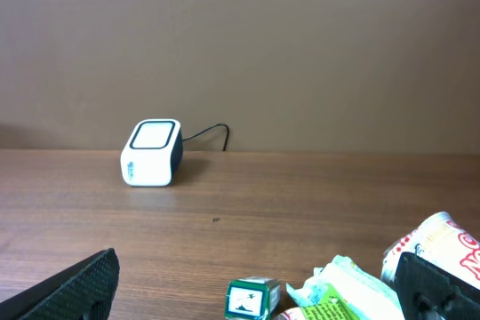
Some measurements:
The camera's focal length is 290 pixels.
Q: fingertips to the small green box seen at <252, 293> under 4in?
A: No.
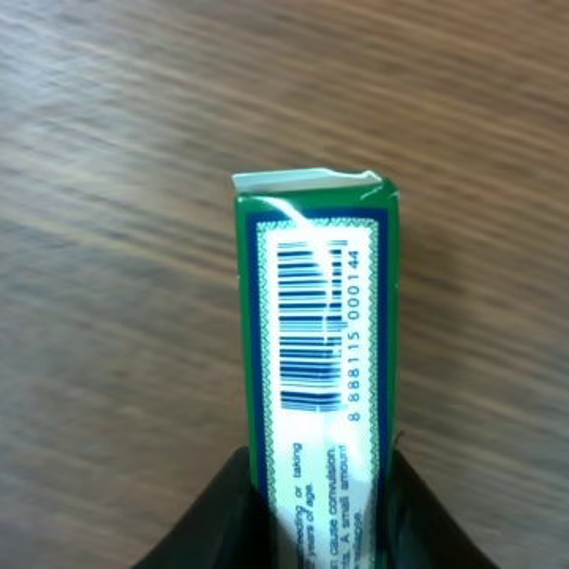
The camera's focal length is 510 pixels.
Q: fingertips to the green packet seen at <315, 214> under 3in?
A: Yes.
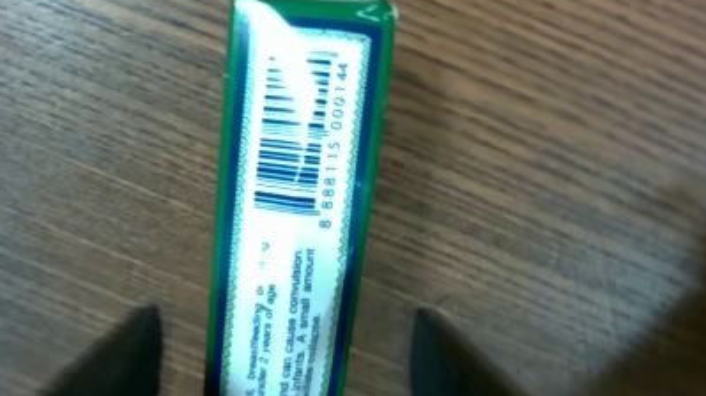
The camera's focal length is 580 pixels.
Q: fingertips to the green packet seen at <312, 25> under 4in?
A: Yes.
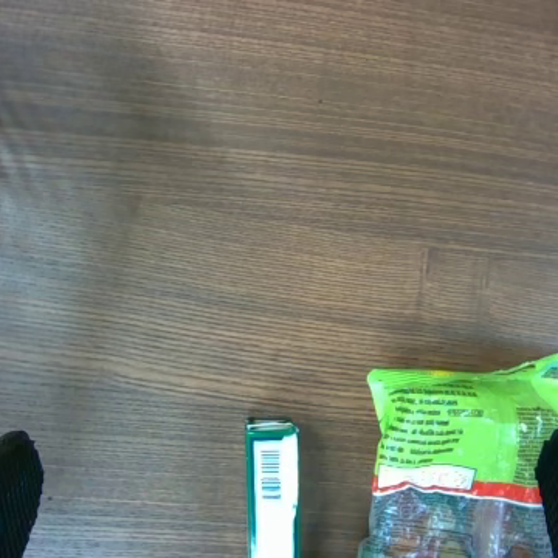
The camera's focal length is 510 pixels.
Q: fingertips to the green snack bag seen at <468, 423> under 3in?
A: No.
